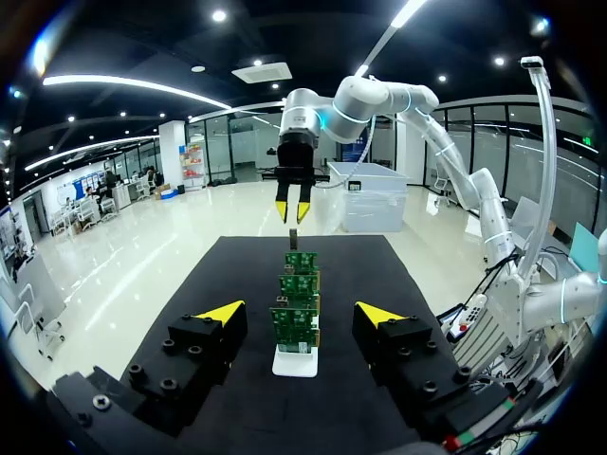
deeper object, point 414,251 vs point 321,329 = point 414,251
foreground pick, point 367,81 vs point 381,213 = point 367,81
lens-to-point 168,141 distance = 4.57 m
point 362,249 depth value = 0.69 m
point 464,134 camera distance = 3.16 m
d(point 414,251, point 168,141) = 6.69 m
